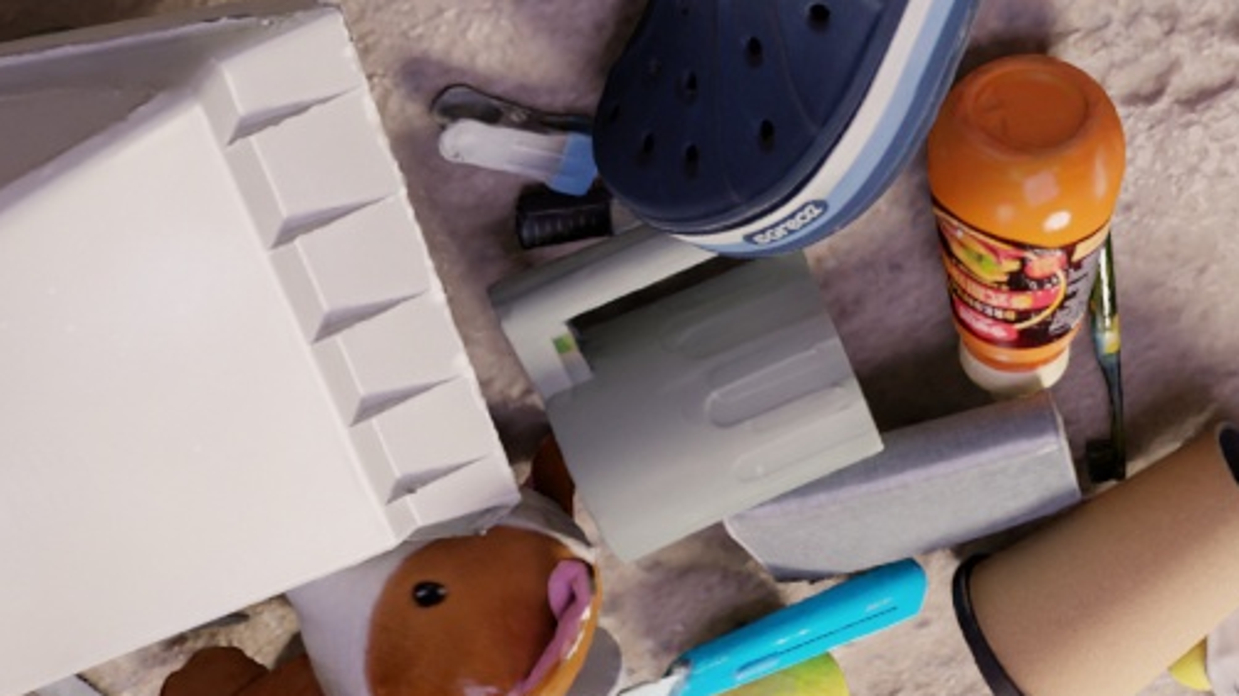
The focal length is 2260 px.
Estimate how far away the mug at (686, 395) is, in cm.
78.8
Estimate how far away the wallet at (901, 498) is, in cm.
87.6
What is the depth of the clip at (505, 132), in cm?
74.2
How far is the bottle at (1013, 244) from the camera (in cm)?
80.1
